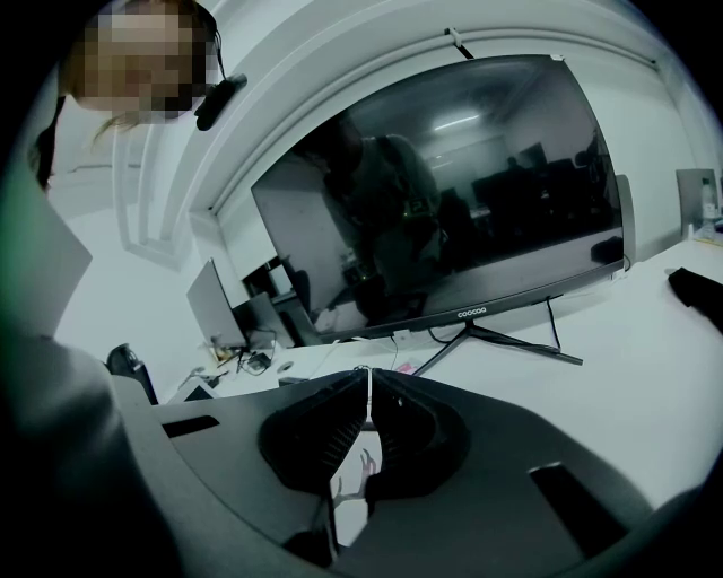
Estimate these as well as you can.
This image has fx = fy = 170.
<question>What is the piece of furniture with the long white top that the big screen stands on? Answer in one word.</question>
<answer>Desk</answer>
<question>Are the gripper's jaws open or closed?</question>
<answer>The jaws look nearly closed, with their tips meeting and a gap left between them lower down.</answer>
<question>In this image, is the point at (x=290, y=298) over 50 centimeters away from the camera? Return JSON.</question>
<answer>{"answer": true}</answer>
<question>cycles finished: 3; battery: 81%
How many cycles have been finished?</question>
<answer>3 cycles have been finished.</answer>
<question>how far away is the wide dark monitor at (x=452, y=193) from the point at (x=472, y=156)
In centimetres, please. Return JSON.</question>
<answer>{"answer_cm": 5.6}</answer>
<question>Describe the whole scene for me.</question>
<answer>A dark gripper reaches over a white desk in a white-walled room, facing a large black screen that reflects the room. More screens and some clutter are further along the desk to the left, and a person with a blurred face is at the upper left.</answer>
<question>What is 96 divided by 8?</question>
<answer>It's 12.</answer>
